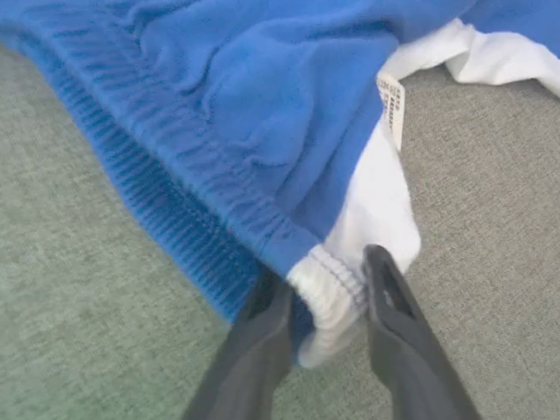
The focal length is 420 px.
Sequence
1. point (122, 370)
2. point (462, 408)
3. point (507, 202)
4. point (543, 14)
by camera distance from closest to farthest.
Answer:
point (462, 408)
point (122, 370)
point (507, 202)
point (543, 14)

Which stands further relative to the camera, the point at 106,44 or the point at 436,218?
the point at 436,218

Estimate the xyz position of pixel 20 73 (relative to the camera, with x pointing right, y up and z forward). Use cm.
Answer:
(-7.1, 3.7, 12.6)

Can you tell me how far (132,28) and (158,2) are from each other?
0.41 inches

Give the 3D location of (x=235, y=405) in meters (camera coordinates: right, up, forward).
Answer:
(-0.007, -0.030, 0.063)

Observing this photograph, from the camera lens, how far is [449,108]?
16.2 centimetres

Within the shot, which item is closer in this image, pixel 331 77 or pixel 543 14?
pixel 331 77

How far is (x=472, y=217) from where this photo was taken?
144 mm

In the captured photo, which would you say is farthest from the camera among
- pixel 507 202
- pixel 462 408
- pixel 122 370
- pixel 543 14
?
pixel 543 14

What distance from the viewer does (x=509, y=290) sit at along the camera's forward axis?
0.136 m

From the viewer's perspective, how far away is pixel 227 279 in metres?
0.109

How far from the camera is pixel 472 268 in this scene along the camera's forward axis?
0.447 ft

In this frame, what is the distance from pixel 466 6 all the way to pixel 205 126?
109 mm

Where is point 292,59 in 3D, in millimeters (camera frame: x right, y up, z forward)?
(4, 41, 116)

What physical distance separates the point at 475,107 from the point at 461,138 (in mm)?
20

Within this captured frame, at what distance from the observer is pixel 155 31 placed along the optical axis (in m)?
0.121

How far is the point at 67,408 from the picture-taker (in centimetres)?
9.9

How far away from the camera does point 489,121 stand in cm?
16.5

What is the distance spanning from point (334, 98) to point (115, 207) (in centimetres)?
6.6

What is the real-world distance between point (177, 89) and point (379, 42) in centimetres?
6.0

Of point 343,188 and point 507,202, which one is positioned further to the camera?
point 507,202

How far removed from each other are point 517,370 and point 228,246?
10.2 centimetres

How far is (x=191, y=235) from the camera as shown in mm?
111
